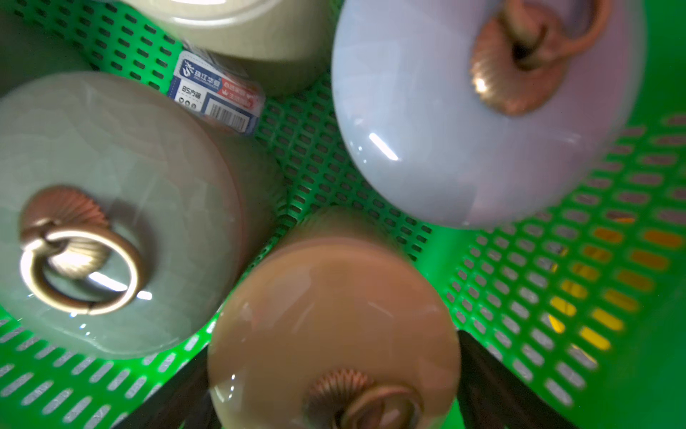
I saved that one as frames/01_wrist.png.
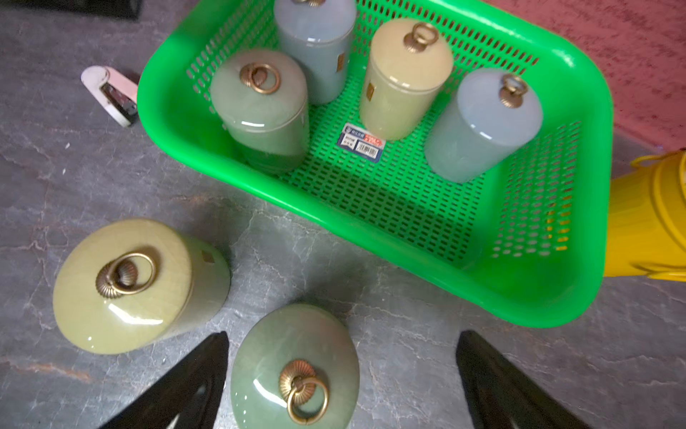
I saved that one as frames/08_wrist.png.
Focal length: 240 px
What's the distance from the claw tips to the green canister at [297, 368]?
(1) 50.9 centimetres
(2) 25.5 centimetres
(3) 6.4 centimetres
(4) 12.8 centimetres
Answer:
(3) 6.4 centimetres
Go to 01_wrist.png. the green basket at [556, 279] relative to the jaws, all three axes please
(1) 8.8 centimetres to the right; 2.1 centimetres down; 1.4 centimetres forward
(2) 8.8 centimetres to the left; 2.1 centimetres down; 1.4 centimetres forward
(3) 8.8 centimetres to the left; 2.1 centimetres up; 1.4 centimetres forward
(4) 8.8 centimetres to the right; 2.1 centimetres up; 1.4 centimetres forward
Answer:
(4) 8.8 centimetres to the right; 2.1 centimetres up; 1.4 centimetres forward
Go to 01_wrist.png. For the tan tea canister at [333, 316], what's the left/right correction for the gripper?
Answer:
0.2 centimetres to the left
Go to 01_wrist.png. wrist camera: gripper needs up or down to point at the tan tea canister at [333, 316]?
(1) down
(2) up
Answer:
(2) up
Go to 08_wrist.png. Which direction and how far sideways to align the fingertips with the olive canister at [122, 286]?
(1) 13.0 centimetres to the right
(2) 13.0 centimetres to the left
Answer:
(2) 13.0 centimetres to the left
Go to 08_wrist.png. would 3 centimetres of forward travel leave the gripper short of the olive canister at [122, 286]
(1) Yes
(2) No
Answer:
(1) Yes
